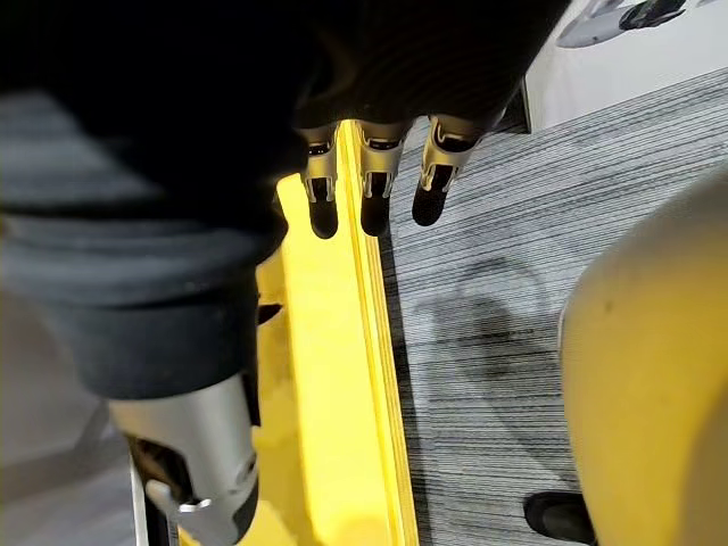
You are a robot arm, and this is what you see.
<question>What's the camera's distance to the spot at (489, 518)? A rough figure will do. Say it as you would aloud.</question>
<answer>Fifty-seven centimetres.</answer>
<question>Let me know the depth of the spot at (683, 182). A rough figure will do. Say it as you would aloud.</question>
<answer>Forty-four centimetres.</answer>
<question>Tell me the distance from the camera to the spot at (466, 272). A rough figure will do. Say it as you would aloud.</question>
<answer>Sixty centimetres.</answer>
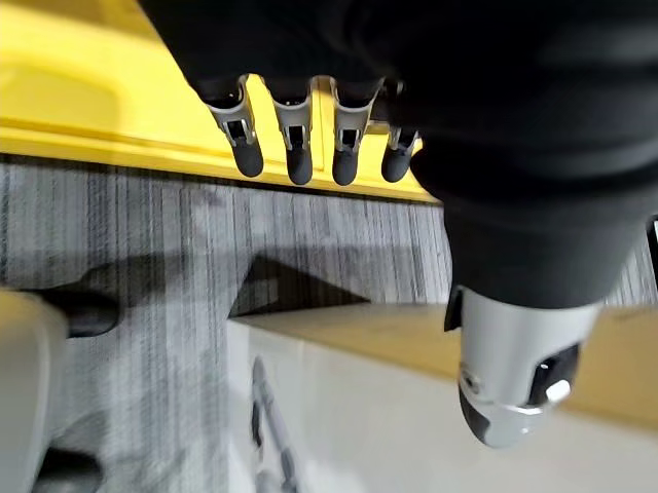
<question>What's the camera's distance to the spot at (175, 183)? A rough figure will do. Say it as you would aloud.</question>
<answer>Fifty-eight centimetres.</answer>
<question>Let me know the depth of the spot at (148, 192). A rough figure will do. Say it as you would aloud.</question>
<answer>Fifty-five centimetres.</answer>
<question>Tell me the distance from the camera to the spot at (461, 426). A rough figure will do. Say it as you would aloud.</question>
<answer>Seventeen centimetres.</answer>
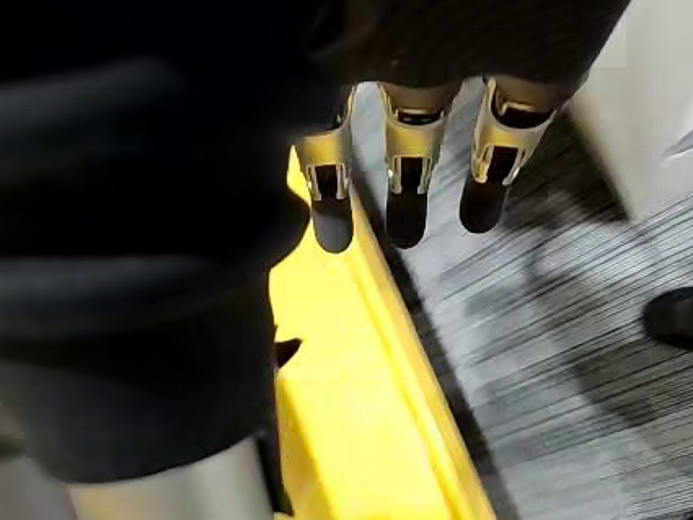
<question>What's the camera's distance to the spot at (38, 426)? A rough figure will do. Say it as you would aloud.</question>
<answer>Six centimetres.</answer>
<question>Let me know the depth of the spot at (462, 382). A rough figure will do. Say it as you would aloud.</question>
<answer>Sixty-two centimetres.</answer>
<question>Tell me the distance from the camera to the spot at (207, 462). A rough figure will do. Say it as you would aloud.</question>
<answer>Six centimetres.</answer>
